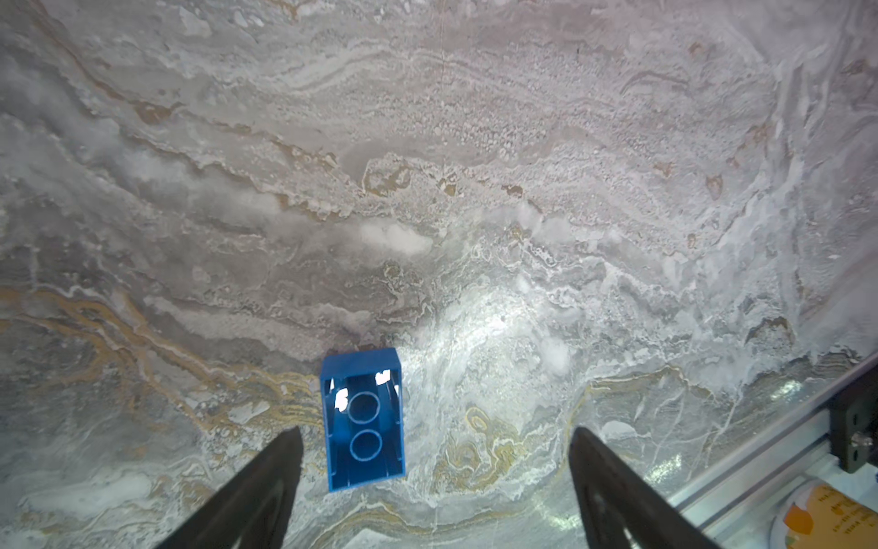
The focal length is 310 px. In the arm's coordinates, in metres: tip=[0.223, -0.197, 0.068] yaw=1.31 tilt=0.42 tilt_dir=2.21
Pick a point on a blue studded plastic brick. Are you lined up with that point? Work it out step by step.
Blue studded plastic brick: pixel (361, 378)
Spot straight below the gripper: (400, 362)
Offset right in the picture ≈ -0.019 m
Offset up in the picture ≈ 0.003 m
Picture right, in the arm's axes = (cos(yaw), sin(yaw)) = (cos(1.31), sin(1.31)) = (0.258, 0.966)
Picture up, in the arm's axes = (-sin(yaw), cos(yaw)) = (-0.966, 0.258)
Move = offset right · picture right + offset up · picture up = -0.019 · (0.258, 0.966) + 0.003 · (-0.966, 0.258) = (-0.008, -0.018) m
New position = tip + move = (0.223, -0.197) + (-0.008, -0.018) = (0.215, -0.215) m
Distance to move = √((-0.008)² + (-0.018)²) = 0.01970 m
Lined up (within 0.02 m)? 0.01970 < 0.02, so yes
